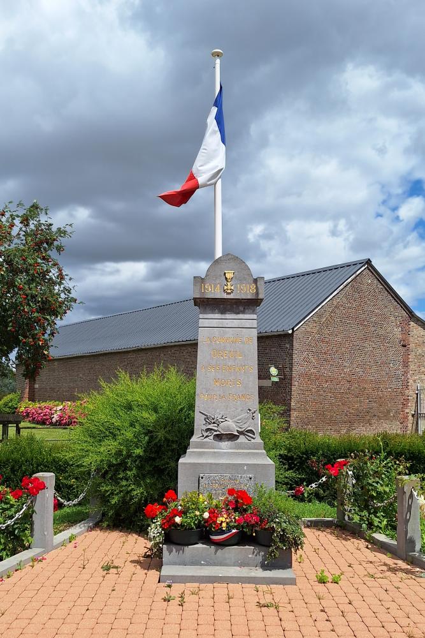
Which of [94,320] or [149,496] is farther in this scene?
[94,320]

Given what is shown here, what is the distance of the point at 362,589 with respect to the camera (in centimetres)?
500

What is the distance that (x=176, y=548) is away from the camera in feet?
17.6

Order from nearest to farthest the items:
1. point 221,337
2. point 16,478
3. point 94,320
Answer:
point 221,337 < point 16,478 < point 94,320

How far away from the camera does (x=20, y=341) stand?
12.5 metres

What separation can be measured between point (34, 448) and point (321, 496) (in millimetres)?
4997

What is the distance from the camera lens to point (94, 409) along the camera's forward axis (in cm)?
798

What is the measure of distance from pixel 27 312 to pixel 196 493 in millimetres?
7632

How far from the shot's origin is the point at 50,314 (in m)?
13.0

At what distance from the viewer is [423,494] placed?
6203 mm

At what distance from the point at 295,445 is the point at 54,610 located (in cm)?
570

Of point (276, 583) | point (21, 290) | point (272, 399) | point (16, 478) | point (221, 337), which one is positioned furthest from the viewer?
point (272, 399)

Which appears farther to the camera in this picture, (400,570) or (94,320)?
(94,320)

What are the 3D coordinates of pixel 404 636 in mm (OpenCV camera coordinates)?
(1498, 2477, 4039)

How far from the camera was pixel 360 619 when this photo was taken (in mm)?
4336

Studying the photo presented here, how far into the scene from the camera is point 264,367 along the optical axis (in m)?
17.0

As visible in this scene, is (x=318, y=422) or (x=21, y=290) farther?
(x=318, y=422)

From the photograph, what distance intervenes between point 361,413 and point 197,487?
518 inches

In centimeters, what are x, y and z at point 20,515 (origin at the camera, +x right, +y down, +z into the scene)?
(-215, 219, 579)

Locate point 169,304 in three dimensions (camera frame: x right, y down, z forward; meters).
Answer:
(-2.34, -0.78, 27.97)

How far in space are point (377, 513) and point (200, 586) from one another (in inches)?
116

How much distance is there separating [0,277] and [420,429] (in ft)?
51.8

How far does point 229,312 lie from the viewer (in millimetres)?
6594
